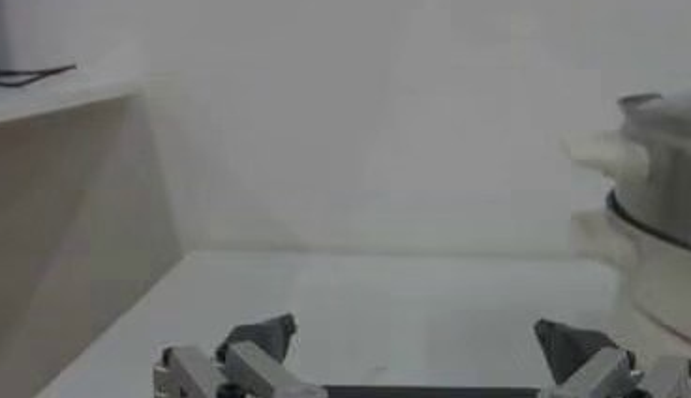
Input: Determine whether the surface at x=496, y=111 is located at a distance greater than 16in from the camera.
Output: Yes
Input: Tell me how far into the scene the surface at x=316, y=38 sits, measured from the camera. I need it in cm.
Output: That's 71.5cm.
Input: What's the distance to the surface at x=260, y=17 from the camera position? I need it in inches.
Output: Approximately 28.3in.
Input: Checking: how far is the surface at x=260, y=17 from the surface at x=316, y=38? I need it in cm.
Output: Close to 7.0cm.
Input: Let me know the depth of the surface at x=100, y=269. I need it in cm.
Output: Roughly 82.7cm.
